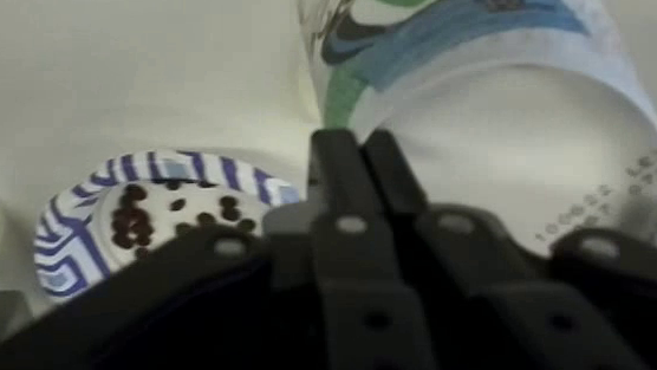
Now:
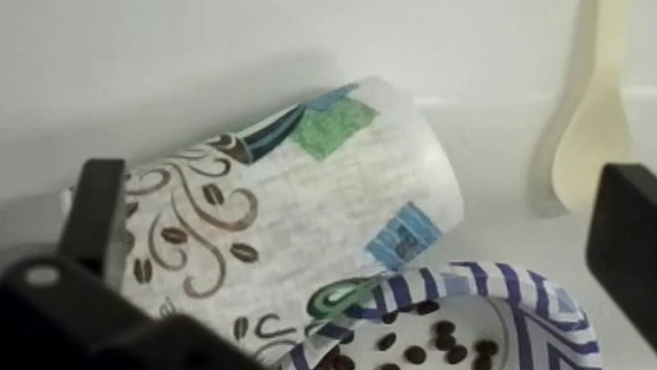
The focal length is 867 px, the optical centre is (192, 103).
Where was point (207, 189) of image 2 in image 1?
moved
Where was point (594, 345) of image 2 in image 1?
hidden
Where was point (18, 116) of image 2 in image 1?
out of view
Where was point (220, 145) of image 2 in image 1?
out of view
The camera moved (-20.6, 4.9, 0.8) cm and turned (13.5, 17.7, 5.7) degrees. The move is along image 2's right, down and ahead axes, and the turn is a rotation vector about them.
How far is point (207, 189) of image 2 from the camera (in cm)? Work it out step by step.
In image 1: it moved, so can't triangulate
Estimated depth ≈ 28.1 cm
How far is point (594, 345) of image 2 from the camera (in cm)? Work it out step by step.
In image 1: hidden, so can't triangulate
Estimated depth ≈ 34.6 cm
